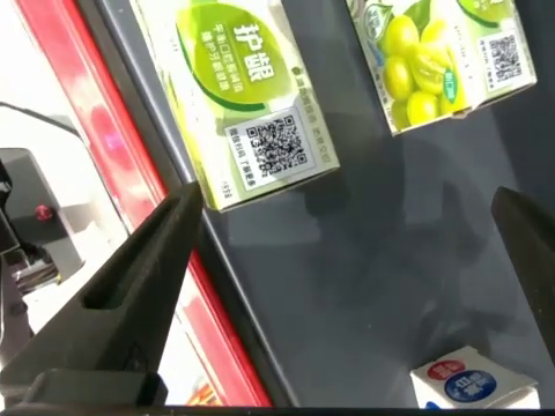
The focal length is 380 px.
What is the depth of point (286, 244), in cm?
17.0
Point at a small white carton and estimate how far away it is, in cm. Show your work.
Pixel: (471, 387)
Opposite edges: (411, 377), (528, 377)
Apparent size = 528 - 411 = 117 px
Actual size: about 5.2 cm
Distance from the camera = focal length * actual size / apparent size = 380 * 5.2 / 117 = 16.9 cm
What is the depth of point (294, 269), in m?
0.172
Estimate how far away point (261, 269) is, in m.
0.167
